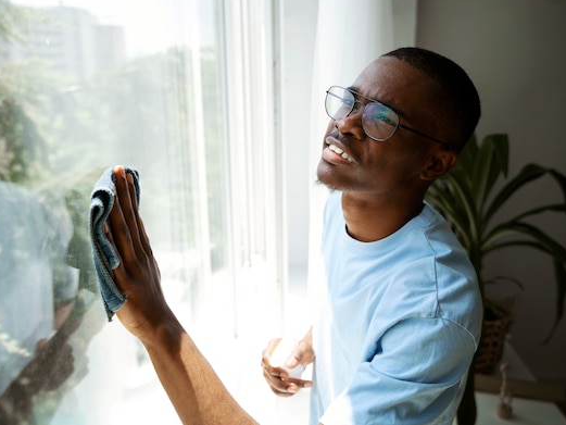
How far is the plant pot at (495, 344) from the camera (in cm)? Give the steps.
Edge pixels: (500, 306), (486, 374)
Physical span ≈ 25.2 cm
Span in the image = sqrt((500 - 486)^2 + (374 - 306)^2) = 69 px
Focal length ≈ 520 px
Distance = focal length * physical span / span in the image = 520 * 25.2 / 69 = 189.9 cm
